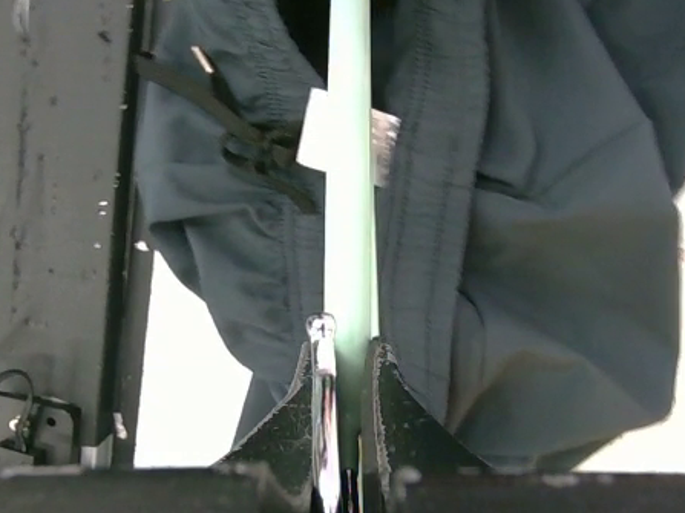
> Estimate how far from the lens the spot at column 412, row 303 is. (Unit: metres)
Close to 0.283 metres.
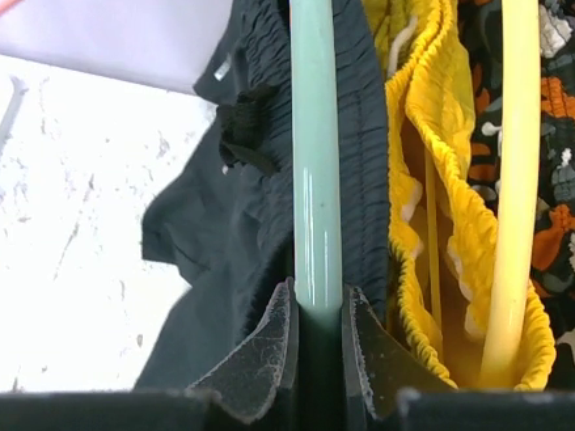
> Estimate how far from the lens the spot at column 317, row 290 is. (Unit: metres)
Close to 0.121 metres.
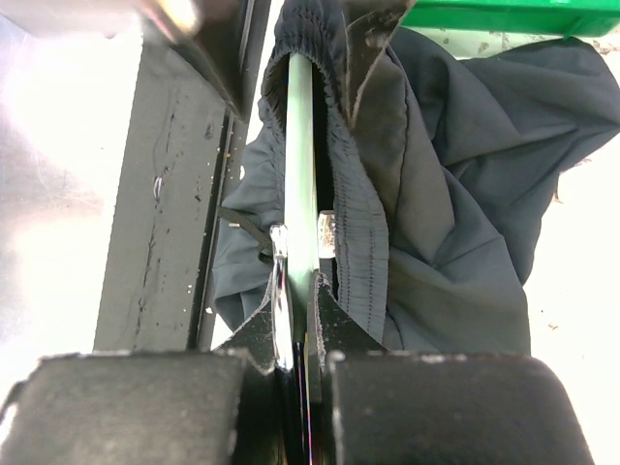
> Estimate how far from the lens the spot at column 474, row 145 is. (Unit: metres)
Close to 0.319 metres.
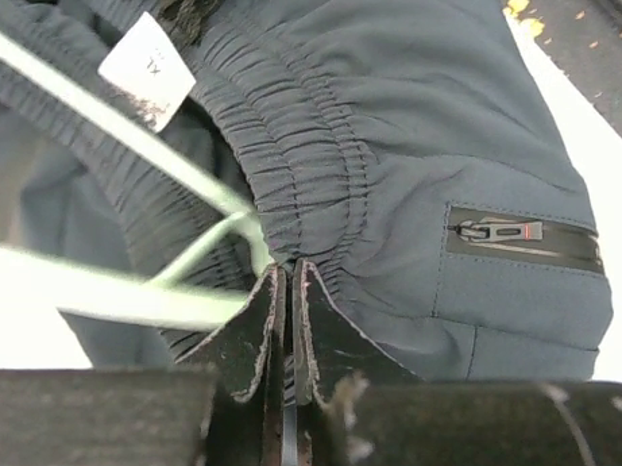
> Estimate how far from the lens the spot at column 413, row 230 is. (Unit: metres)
Close to 0.175 metres.
